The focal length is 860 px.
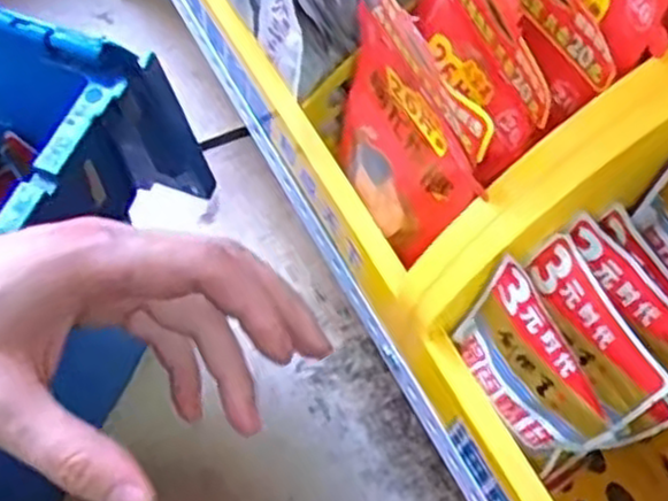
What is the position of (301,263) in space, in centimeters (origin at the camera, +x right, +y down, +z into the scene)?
(-3.1, 1.3, 81.7)

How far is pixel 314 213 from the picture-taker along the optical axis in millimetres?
583

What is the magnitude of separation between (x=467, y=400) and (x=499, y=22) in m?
0.210

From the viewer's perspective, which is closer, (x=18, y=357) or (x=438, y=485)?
(x=18, y=357)

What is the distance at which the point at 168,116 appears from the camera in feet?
1.781

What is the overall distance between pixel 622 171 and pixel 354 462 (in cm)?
39.2

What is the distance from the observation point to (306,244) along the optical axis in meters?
0.832

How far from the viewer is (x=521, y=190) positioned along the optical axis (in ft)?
1.438

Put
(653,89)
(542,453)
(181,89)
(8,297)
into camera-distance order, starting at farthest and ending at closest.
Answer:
(181,89), (542,453), (653,89), (8,297)

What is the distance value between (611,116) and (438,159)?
100 millimetres

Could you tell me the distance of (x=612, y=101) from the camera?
41.8cm

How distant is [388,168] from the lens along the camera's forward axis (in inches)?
20.94

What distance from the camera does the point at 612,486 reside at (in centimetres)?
53.9

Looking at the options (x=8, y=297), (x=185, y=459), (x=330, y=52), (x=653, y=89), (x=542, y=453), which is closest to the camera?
(x=8, y=297)

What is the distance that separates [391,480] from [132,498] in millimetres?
468

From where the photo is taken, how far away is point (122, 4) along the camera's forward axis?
93.7 centimetres

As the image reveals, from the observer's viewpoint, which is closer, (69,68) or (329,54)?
(69,68)

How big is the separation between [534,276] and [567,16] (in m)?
0.138

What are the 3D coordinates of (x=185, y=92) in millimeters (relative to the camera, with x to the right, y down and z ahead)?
(-153, -163, 875)

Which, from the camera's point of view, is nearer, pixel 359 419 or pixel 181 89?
pixel 359 419

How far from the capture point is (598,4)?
44.4 centimetres

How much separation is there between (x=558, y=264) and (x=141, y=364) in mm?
393

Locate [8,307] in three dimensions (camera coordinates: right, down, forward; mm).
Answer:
(-107, 19, 279)
